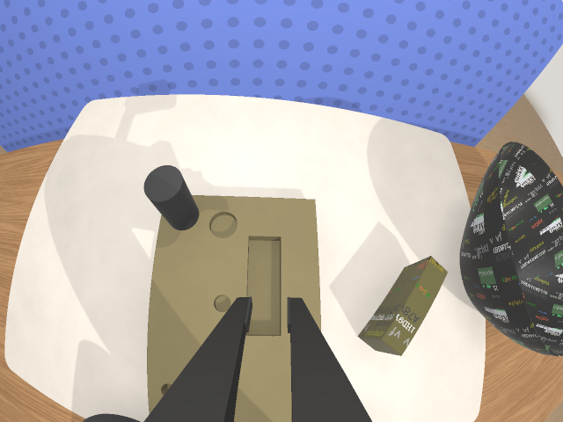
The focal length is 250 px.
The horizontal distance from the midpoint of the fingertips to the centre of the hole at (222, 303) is 3 centimetres.
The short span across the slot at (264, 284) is 3 centimetres.
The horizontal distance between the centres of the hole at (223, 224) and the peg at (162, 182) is 4 centimetres.
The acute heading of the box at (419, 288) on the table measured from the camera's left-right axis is 48°.
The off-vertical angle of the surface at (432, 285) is 90°.
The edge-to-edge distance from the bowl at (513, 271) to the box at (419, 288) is 3 centimetres.
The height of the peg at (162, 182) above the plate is 6 centimetres.
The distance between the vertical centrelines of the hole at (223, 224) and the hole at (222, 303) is 7 centimetres.
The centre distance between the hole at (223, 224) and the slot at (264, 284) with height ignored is 6 centimetres.
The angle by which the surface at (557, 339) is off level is 72°.
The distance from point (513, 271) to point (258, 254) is 21 centimetres.
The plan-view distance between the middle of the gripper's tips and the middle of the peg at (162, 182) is 11 centimetres.
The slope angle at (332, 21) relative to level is 90°.
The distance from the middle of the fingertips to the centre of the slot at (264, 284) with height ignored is 2 centimetres.
